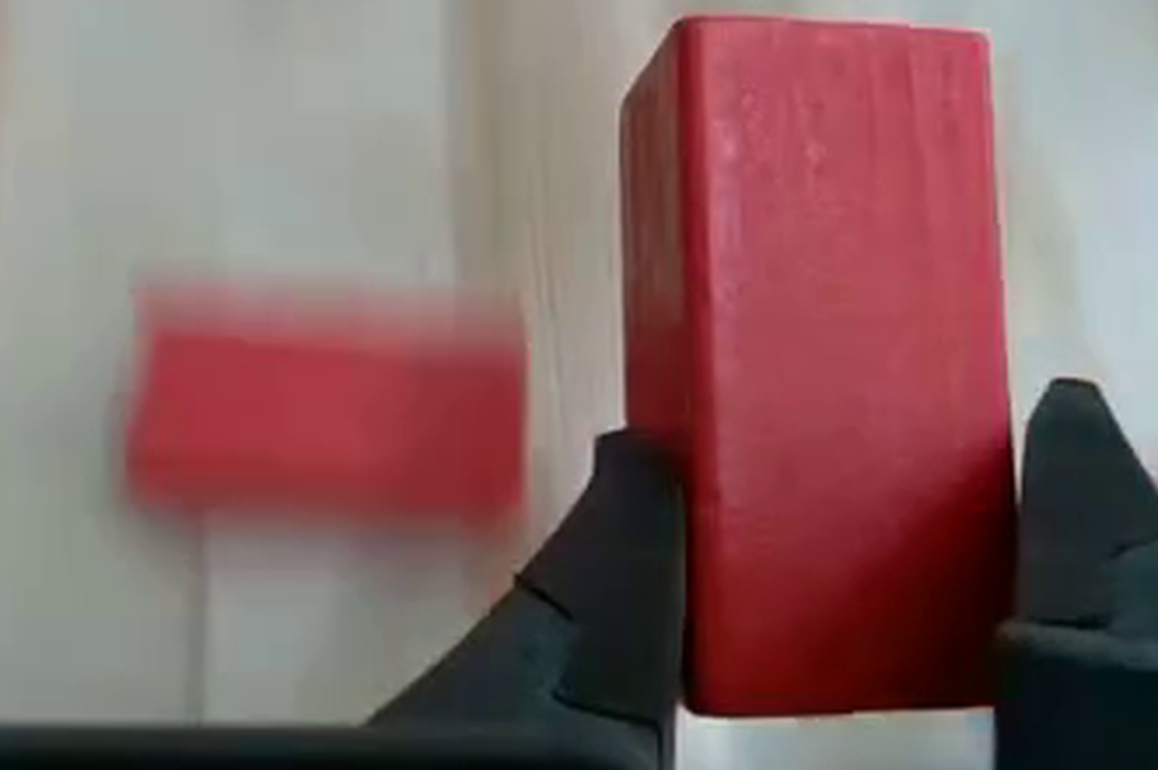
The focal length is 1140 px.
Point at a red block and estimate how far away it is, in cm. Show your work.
Position in the image: (820, 348)
Edges: (807, 23), (827, 713)
Size in the image = √((827 − 807)² + (713 − 23)²) = 690 px
Physical size ≈ 5.9 cm
Depth = focal length × physical size ÷ size in the image = 1140 × 5.9 ÷ 690 = 9.7 cm
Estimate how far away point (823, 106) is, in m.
0.10
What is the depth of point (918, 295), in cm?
10.2
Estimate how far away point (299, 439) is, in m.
0.17
